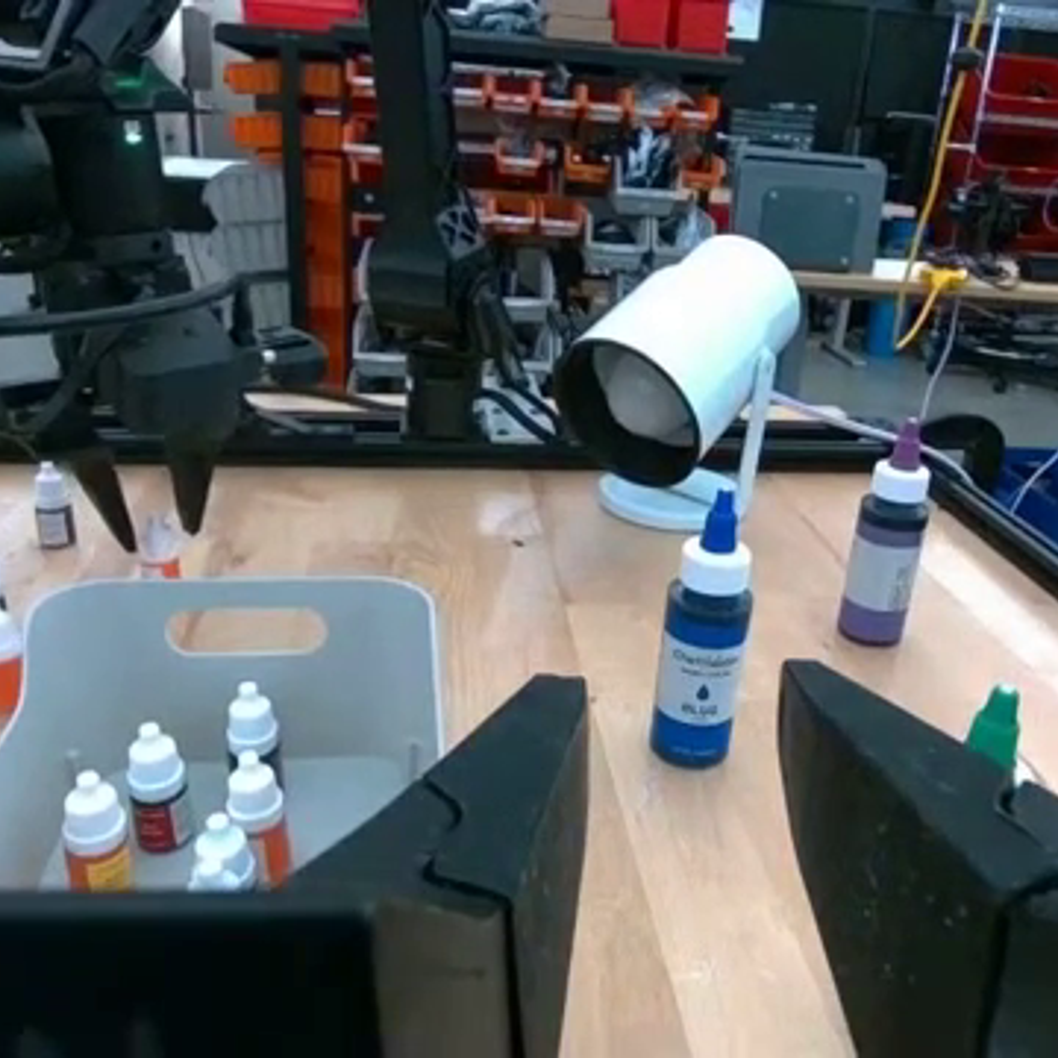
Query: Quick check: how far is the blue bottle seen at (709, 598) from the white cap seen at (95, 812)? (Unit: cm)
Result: Close to 21.5 centimetres.
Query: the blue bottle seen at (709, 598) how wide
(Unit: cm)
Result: 3.1 centimetres
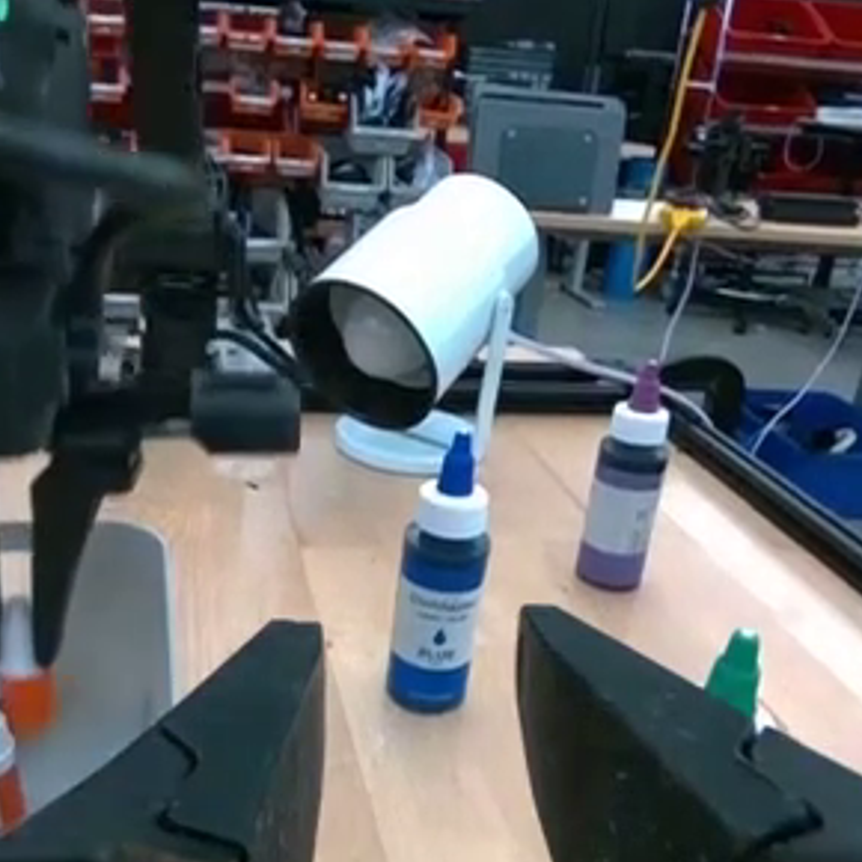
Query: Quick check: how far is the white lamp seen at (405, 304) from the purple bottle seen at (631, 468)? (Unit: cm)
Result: Close to 14.8 centimetres.
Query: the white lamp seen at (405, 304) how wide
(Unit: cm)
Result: 12.3 centimetres
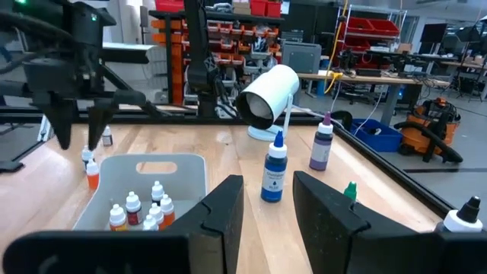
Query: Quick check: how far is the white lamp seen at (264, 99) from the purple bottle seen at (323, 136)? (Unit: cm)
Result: Close to 14.4 centimetres.
